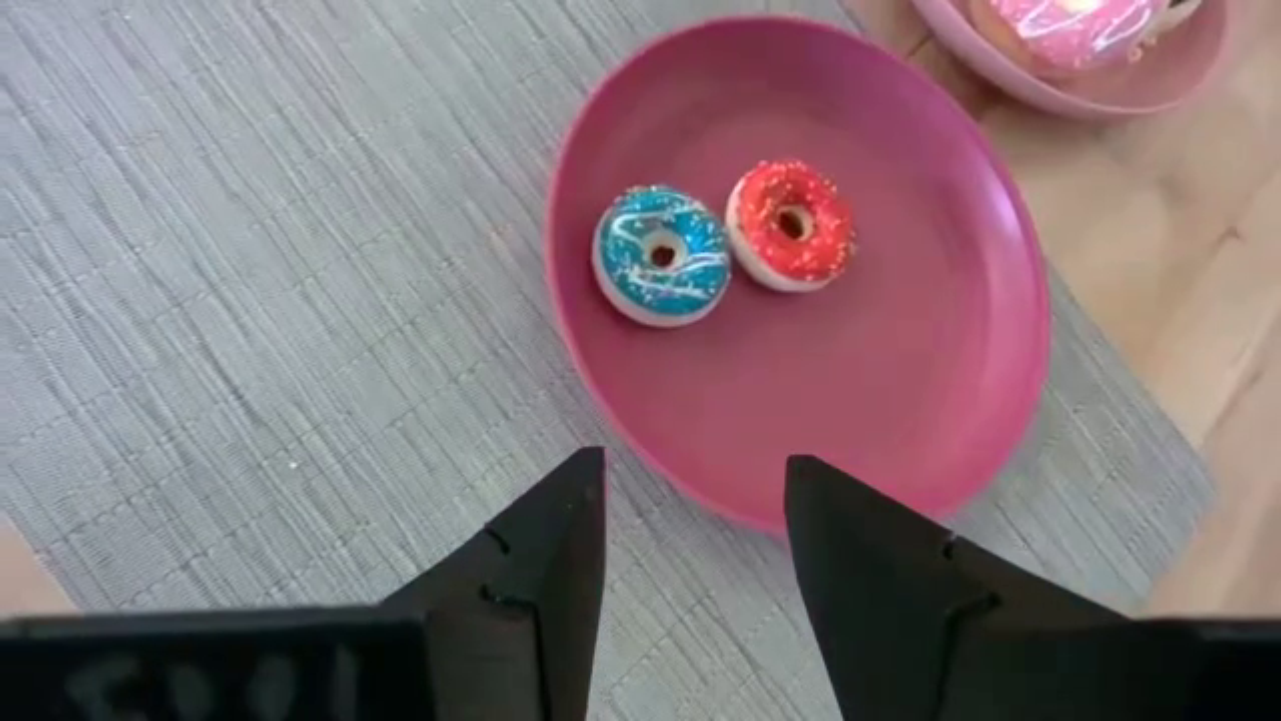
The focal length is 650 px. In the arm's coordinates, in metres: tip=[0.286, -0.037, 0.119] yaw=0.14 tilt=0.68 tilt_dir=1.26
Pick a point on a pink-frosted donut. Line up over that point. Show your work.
Pink-frosted donut: pixel (1065, 37)
Spot straight below the gripper: (561, 509)
Error right in the picture: about 0.207 m
Error up in the picture: about 0.202 m
Picture right, in the arm's axes = (cos(yaw), sin(yaw)) = (cos(0.14), sin(0.14)) = (0.990, 0.140)
Picture up, in the arm's axes = (-sin(yaw), cos(yaw)) = (-0.140, 0.990)
Move = error right * picture right + error up * picture up = 0.207 * (0.990, 0.140) + 0.202 * (-0.140, 0.990) = (0.177, 0.229) m
Target = tip + move = (0.286, -0.037) + (0.177, 0.229) = (0.463, 0.192) m
Distance to move = sqrt(0.177^2 + 0.229^2) = 0.289 m
Lined up already (within 0.02 m)? 0.289 >= 0.02, so no
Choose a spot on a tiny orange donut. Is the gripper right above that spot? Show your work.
Tiny orange donut: pixel (789, 217)
Spot straight below the gripper: (561, 509)
Error right in the picture: about 0.079 m
Error up in the picture: about 0.107 m
Picture right, in the arm's axes = (cos(yaw), sin(yaw)) = (cos(0.14), sin(0.14)) = (0.990, 0.140)
Picture up, in the arm's axes = (-sin(yaw), cos(yaw)) = (-0.140, 0.990)
Move = error right * picture right + error up * picture up = 0.079 * (0.990, 0.140) + 0.107 * (-0.140, 0.990) = (0.063, 0.117) m
Target = tip + move = (0.286, -0.037) + (0.063, 0.117) = (0.349, 0.080) m
Distance to move = sqrt(0.063^2 + 0.117^2) = 0.133 m
Lined up (within 0.02 m)? 0.133 >= 0.02, so no
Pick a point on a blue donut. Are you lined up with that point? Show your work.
Blue donut: pixel (661, 247)
Spot straight below the gripper: (561, 509)
Error right in the picture: about 0.030 m
Error up in the picture: about 0.091 m
Picture right, in the arm's axes = (cos(yaw), sin(yaw)) = (cos(0.14), sin(0.14)) = (0.990, 0.140)
Picture up, in the arm's axes = (-sin(yaw), cos(yaw)) = (-0.140, 0.990)
Move = error right * picture right + error up * picture up = 0.030 * (0.990, 0.140) + 0.091 * (-0.140, 0.990) = (0.017, 0.094) m
Target = tip + move = (0.286, -0.037) + (0.017, 0.094) = (0.303, 0.057) m
Distance to move = sqrt(0.017^2 + 0.094^2) = 0.096 m
Lined up (within 0.02 m)? 0.096 >= 0.02, so no
